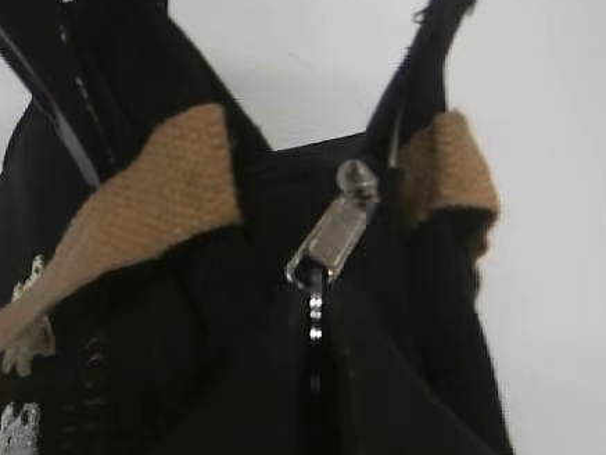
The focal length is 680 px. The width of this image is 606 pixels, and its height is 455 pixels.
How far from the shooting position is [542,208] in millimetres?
378

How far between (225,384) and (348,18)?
1.068 ft

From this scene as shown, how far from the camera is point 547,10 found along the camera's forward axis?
16.89 inches

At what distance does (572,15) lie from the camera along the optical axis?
1.425 ft

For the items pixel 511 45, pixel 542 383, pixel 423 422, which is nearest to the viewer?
pixel 423 422

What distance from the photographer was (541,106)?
40.2cm

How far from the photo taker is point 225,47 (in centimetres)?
35.1

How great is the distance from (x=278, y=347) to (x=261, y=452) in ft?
0.079

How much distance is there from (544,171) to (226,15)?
0.650 ft

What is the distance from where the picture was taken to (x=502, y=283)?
355 mm

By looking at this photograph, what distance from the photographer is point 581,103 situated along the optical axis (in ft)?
1.353

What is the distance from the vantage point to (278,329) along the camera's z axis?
0.100 metres

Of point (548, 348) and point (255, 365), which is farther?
point (548, 348)

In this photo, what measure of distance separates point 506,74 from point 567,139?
53 mm

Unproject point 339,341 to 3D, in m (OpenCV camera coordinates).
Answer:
(0.005, 0.016, 0.098)

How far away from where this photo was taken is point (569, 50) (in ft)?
1.389

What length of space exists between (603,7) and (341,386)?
43.9cm

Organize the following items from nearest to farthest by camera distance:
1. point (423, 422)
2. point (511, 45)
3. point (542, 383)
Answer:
point (423, 422), point (542, 383), point (511, 45)

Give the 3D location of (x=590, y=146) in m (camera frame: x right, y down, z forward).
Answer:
(0.172, -0.049, 0.404)

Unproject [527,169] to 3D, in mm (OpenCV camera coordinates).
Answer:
(128, -33, 384)

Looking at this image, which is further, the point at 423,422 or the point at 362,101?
the point at 362,101

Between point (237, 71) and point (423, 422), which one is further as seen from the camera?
point (237, 71)
